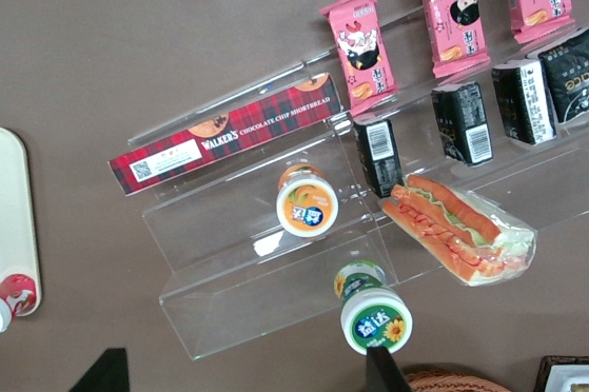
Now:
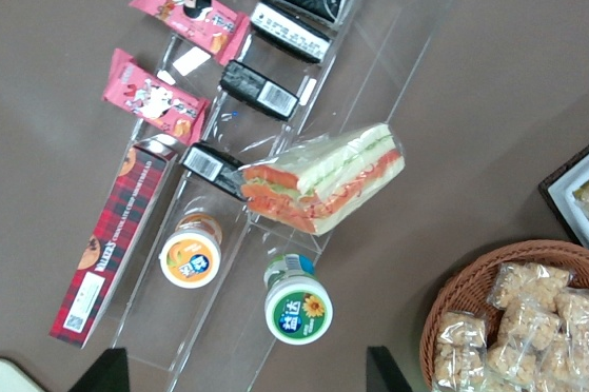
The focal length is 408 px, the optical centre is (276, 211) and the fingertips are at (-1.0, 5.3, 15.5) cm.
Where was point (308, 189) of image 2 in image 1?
[499, 245]
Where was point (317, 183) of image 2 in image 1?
[504, 245]
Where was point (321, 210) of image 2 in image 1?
[487, 267]
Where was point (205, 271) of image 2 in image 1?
[311, 226]
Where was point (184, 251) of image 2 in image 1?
[312, 197]
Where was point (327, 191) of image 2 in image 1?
[502, 256]
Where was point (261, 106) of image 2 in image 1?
[460, 137]
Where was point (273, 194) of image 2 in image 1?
[440, 219]
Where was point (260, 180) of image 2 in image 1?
[433, 198]
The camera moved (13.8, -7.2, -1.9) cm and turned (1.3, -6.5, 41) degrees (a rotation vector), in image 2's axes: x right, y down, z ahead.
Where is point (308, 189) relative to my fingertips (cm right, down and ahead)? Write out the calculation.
Same point in image 1: (499, 245)
Lens distortion: small
Without the rotation = (499, 245) rotated by (-1.3, 6.5, -41) degrees = (527, 74)
Parallax in x = 527 − 308 = 219 px
Pixels from centre = 527 − 276 = 251 px
Depth = (focal length × move right − pixels from centre × move ahead) ÷ parallax = (408 × 13.8 − 251 × (-1.9)) ÷ 219 = (5630.4 − (-476.9)) ÷ 219 = 6107.3 ÷ 219 = 27.9 cm
Right of the camera = (x − centre x) × depth ÷ focal length = (308 − 276) × 27.9 ÷ 408 = 2.2 cm
Down from the camera = (y − centre y) × depth ÷ focal length = (189 − 211) × 27.9 ÷ 408 = -1.5 cm
From the fingertips = (right, down, depth) − fingertips = (2.2, -1.5, 27.9) − (-1.0, 5.3, 15.5) = (3.2, -6.8, 12.4) cm
Is that point where the fingertips would close? no
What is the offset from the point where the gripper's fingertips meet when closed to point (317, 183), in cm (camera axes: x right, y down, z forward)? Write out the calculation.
Same point in image 1: (504, 245)
Lens distortion: small
Without the rotation = (504, 245) rotated by (-1.3, 6.5, -41) degrees = (531, 71)
Parallax in x = 531 − 317 = 214 px
Pixels from centre = 531 − 276 = 255 px
Depth = (focal length × move right − pixels from centre × move ahead) ÷ parallax = (408 × 13.8 − 255 × (-1.9)) ÷ 214 = (5630.4 − (-484.5)) ÷ 214 = 6114.9 ÷ 214 = 28.6 cm
Right of the camera = (x − centre x) × depth ÷ focal length = (317 − 276) × 28.6 ÷ 408 = 2.9 cm
Down from the camera = (y − centre y) × depth ÷ focal length = (183 − 211) × 28.6 ÷ 408 = -2.0 cm
From the fingertips = (right, down, depth) − fingertips = (2.9, -2.0, 28.6) − (-1.0, 5.3, 15.5) = (3.9, -7.3, 13.1) cm
Is that point where the fingertips would close? no
